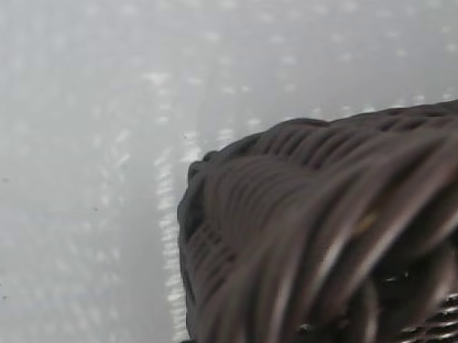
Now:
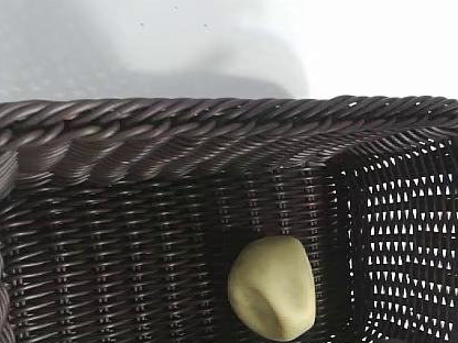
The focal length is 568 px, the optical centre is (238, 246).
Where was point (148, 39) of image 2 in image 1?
out of view
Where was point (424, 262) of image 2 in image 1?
out of view
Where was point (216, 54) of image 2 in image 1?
out of view
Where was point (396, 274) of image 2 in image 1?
out of view
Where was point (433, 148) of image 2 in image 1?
out of view
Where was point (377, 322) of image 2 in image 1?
out of view
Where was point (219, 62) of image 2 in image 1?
out of view
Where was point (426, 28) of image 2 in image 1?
out of view
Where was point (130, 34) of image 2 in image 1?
out of view
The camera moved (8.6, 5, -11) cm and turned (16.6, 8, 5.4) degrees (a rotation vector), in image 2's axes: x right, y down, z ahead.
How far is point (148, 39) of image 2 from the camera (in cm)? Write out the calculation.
Same point in image 1: out of view, so can't triangulate
Estimated depth ~ 30.2 cm
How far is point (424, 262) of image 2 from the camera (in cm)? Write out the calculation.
Same point in image 1: out of view, so can't triangulate
Estimated depth ~ 32.4 cm
